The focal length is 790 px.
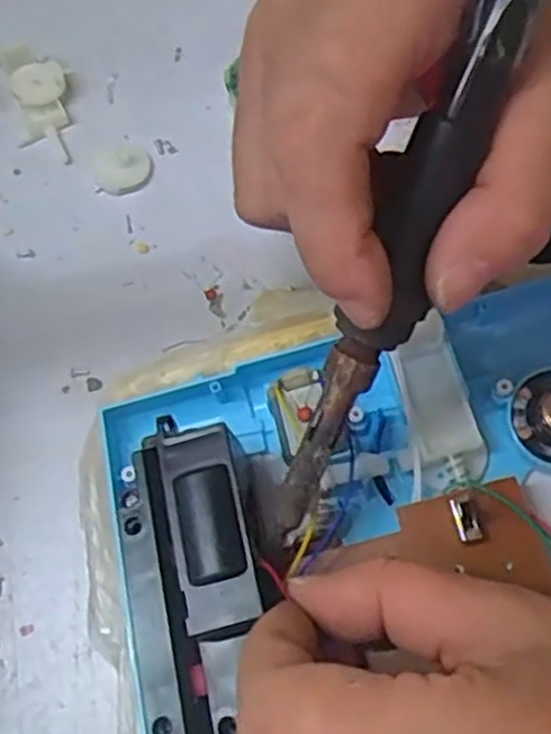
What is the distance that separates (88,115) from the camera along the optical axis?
338mm

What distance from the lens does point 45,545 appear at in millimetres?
273

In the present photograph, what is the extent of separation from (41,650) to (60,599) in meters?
0.02

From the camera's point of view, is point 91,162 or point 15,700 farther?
point 91,162

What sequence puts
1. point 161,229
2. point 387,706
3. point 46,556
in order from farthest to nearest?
point 161,229 > point 46,556 > point 387,706

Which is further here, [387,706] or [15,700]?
[15,700]

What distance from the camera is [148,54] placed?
34.4cm

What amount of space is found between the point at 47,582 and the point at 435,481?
0.432 feet

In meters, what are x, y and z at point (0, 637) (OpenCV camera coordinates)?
(-0.088, 0.087, 0.264)

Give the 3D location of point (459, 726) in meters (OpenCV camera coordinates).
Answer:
(0.032, 0.061, 0.139)

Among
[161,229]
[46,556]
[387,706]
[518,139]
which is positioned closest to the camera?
[387,706]

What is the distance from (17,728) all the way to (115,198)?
19.2 cm

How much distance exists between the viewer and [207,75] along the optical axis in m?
0.34

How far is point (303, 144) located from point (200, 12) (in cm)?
24.2

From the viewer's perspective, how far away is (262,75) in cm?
18.4

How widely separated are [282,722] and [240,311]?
0.554 feet

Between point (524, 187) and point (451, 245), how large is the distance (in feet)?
0.07

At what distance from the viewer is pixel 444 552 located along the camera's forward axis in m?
0.22

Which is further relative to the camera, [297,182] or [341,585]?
[341,585]

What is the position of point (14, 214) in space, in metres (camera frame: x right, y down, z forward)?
(-0.107, -0.063, 0.323)

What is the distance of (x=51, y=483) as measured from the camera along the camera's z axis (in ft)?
0.92

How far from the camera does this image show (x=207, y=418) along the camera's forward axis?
0.25 metres

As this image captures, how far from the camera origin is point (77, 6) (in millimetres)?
360
